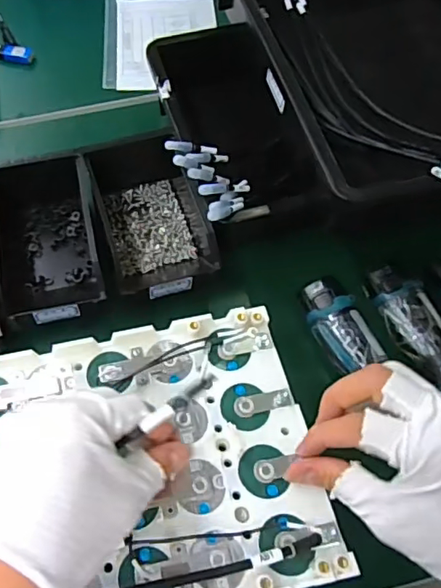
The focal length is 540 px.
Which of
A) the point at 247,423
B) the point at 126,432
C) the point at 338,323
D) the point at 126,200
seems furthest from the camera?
the point at 126,200

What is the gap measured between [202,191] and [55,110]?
0.956 feet

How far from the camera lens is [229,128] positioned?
683 millimetres

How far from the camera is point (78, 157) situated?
0.552 metres

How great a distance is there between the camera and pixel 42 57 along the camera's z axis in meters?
0.738

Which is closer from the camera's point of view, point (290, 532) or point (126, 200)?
point (290, 532)

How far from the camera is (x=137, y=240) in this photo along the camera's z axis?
0.587m

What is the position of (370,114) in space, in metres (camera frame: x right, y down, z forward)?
(0.156, -0.190, 0.591)

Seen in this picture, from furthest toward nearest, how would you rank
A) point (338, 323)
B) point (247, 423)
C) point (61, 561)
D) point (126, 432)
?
point (338, 323), point (247, 423), point (126, 432), point (61, 561)

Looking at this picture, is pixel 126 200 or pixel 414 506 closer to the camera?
pixel 414 506

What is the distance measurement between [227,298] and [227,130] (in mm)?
240

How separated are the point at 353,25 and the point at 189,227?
16.01 inches

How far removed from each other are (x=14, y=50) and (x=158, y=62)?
23.8 cm

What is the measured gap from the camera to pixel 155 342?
0.383 meters

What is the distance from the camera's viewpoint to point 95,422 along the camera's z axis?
266 millimetres

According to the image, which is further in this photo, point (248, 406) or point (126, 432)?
point (248, 406)

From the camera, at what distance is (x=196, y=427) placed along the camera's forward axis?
1.182 ft

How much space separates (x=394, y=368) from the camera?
332 mm

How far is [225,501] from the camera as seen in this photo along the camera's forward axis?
34.1cm

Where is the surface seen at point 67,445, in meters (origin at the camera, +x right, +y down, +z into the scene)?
(-0.072, 0.070, 0.246)

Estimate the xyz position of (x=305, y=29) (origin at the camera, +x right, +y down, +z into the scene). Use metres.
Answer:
(0.098, -0.315, 0.651)

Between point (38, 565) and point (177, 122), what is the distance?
18.59 inches

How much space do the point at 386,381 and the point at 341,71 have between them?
0.426 m
